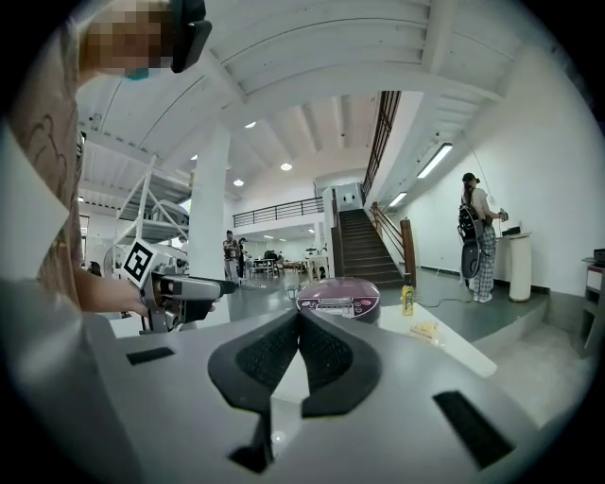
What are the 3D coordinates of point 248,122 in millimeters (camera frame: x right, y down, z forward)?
(-631, -1365, 1312)

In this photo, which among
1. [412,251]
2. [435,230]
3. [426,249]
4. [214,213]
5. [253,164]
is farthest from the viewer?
[253,164]

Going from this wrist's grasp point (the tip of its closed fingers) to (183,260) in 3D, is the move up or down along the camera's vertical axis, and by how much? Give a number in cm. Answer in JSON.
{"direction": "down", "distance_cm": 13.9}

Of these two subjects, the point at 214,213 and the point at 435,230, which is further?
the point at 435,230

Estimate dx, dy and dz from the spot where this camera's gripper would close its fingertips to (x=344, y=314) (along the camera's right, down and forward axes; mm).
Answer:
(100, 112, 182)

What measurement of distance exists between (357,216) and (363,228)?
3.664ft

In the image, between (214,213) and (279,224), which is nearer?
(214,213)

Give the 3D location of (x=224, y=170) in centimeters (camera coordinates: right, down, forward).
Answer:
(-85.3, -76.1, 135.2)

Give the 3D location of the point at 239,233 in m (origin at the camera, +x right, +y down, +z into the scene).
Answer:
(-3.790, -0.377, 8.144)

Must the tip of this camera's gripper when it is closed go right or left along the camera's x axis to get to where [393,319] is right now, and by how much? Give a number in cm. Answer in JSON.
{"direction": "right", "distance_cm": 44.4}

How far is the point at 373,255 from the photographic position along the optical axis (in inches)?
132.08

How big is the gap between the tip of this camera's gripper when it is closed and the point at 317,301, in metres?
0.276

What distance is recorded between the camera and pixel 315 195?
289.86 inches

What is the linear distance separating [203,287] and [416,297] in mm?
2677

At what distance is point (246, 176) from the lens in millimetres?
8188

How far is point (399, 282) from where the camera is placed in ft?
8.046

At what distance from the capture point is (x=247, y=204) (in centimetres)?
838.2

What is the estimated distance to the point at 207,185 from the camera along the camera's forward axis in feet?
3.832

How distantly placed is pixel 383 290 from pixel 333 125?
6.757 meters

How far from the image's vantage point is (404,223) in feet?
7.647

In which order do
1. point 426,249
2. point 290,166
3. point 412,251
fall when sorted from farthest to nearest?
point 290,166 > point 426,249 > point 412,251

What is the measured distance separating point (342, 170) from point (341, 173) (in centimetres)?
20.9

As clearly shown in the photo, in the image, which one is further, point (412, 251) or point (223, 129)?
point (412, 251)

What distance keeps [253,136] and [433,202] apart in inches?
280.84

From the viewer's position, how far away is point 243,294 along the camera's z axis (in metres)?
3.290

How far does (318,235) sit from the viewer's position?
6861 mm

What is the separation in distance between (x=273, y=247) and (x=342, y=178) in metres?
5.661
